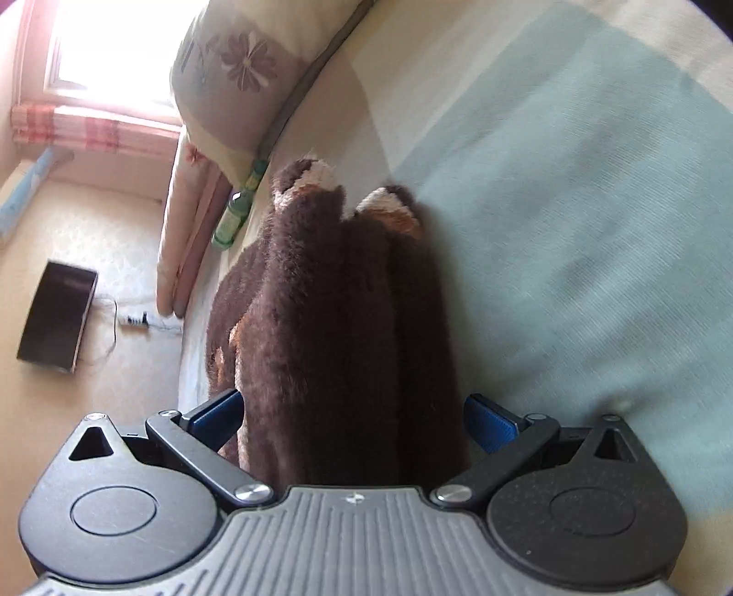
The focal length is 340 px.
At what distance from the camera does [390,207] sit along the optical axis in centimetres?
18.0

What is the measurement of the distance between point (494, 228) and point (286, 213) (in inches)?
3.60

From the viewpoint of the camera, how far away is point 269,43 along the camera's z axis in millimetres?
388

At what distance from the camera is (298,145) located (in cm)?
42.0

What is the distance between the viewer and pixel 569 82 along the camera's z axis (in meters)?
0.10

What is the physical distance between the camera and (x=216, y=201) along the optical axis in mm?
909

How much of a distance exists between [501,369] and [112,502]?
0.453ft

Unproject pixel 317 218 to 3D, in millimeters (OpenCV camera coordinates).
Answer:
(-17, -38, 137)

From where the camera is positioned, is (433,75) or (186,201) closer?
(433,75)

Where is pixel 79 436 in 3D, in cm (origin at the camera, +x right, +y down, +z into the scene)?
(-7.4, 3.3, 6.3)

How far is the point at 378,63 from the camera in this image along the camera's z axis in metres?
0.26

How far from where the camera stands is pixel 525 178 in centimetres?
12.6

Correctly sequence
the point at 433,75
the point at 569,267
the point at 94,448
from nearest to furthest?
the point at 94,448 < the point at 569,267 < the point at 433,75

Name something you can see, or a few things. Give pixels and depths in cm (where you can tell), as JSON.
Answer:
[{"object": "flowered pillow", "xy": [238, 78], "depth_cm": 44.4}, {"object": "green bottle", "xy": [236, 216], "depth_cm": 64.3}, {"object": "sweater", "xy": [339, 321]}]

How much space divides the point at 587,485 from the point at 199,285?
1.16 metres

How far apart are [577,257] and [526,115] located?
72mm

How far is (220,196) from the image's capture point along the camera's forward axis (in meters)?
0.90

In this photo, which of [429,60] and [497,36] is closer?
[497,36]
